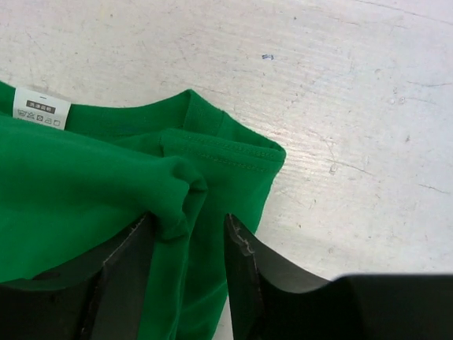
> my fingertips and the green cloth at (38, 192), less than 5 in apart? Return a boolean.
true
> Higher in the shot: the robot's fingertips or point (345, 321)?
In the shot, the robot's fingertips appear higher than point (345, 321).
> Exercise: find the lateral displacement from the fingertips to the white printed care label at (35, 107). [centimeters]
From here, 8.9 cm left.
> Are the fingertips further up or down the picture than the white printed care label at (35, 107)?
In the picture, the fingertips appear further down.
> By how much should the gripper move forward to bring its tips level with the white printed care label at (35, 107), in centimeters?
Around 6.5 cm to go.
